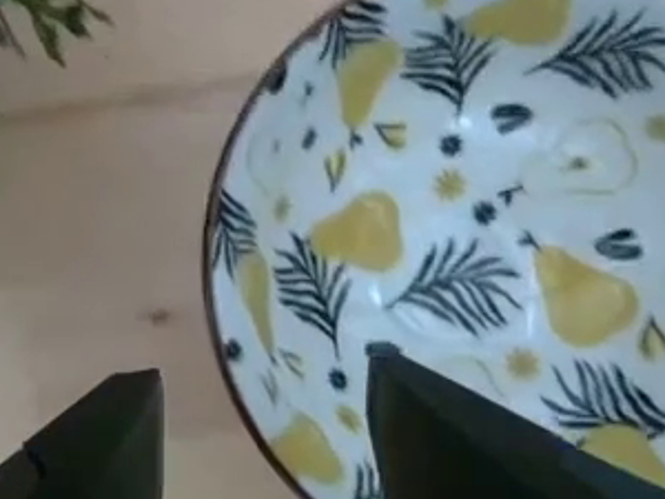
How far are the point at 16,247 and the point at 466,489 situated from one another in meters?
0.152

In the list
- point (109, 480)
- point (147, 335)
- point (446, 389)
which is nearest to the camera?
point (109, 480)

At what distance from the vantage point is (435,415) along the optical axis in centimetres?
8.5

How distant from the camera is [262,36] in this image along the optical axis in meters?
0.207

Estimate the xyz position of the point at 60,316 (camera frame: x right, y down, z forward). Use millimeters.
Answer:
(-75, 19, 189)

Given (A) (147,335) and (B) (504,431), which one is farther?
(A) (147,335)

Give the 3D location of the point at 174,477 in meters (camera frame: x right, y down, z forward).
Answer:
(-0.043, 0.062, 0.190)

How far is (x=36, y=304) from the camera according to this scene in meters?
0.188

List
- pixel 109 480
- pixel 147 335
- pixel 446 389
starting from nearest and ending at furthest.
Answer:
pixel 109 480 → pixel 446 389 → pixel 147 335

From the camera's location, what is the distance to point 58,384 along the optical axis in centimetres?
18.7

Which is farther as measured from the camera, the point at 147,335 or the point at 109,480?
the point at 147,335

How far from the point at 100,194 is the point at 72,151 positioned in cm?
1.5

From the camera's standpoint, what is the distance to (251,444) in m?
0.195

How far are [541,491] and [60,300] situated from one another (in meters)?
0.154

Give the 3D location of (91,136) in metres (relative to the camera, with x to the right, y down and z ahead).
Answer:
(-0.068, -0.032, 0.195)

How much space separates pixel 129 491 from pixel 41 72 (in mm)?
155

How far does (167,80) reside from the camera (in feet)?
0.658

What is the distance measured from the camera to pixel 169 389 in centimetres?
19.3

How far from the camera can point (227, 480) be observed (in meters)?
0.193

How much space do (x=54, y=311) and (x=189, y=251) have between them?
0.041m

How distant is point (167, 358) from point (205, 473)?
3.3cm

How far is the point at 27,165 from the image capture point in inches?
7.52
